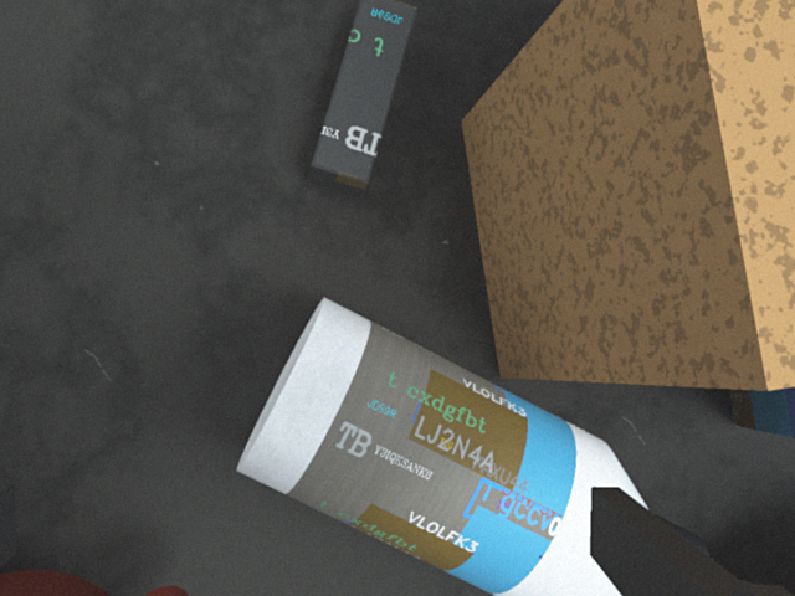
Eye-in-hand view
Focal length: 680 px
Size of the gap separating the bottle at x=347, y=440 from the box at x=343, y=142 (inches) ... 1.6
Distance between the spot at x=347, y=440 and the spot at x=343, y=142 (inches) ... 3.8
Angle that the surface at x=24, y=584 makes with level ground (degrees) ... 89
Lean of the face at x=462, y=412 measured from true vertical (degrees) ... 60
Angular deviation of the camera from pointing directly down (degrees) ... 13
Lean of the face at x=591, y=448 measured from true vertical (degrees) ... 36
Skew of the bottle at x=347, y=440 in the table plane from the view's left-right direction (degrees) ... 26
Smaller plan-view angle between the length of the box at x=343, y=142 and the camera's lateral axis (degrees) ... 75
